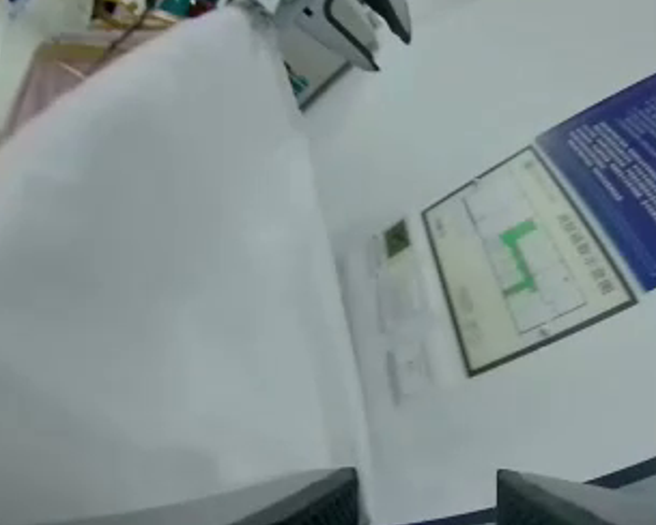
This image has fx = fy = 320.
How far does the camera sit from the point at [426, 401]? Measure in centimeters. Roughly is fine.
~38 centimeters.
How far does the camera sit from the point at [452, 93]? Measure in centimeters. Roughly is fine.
~67 centimeters.
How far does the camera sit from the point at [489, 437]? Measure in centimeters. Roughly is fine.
~29 centimeters.
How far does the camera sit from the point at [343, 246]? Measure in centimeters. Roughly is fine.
~68 centimeters.
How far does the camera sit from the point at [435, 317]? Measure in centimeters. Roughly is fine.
~43 centimeters.
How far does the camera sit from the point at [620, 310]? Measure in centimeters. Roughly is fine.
~24 centimeters.
